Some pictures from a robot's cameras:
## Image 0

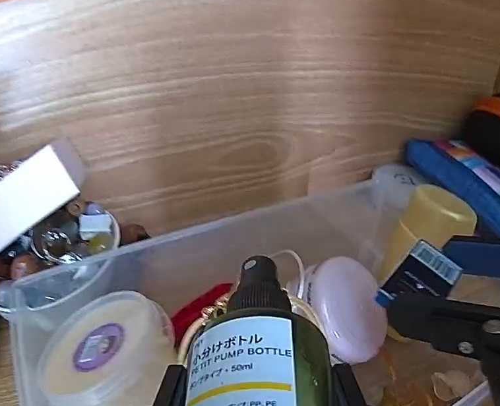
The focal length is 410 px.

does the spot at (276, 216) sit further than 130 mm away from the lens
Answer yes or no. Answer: yes
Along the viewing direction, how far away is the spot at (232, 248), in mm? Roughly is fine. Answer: The spot at (232, 248) sits about 242 mm away.
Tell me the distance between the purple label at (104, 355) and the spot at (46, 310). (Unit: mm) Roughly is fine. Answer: roughly 73 mm
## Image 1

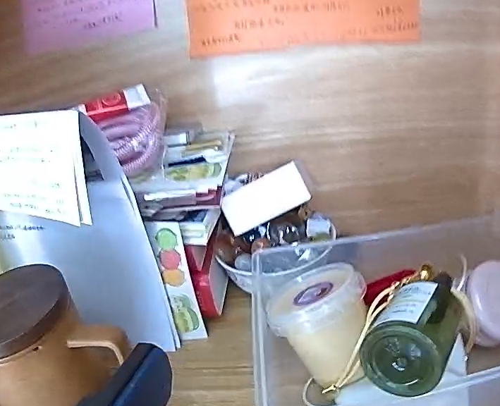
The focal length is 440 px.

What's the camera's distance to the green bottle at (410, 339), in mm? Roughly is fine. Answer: Around 169 mm.
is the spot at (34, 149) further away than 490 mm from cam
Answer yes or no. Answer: no
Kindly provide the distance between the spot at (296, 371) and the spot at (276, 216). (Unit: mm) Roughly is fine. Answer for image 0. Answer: 163 mm
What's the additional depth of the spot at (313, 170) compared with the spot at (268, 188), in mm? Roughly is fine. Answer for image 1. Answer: by 62 mm
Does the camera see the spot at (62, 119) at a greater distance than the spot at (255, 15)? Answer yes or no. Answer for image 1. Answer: no
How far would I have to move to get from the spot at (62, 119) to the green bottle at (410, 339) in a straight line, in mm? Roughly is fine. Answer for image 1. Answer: approx 220 mm
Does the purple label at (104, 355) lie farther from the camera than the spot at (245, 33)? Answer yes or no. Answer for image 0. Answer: no
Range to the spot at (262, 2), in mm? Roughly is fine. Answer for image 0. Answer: Roughly 273 mm from the viewpoint.
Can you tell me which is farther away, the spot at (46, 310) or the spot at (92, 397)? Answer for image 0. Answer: I'd go with the spot at (46, 310).
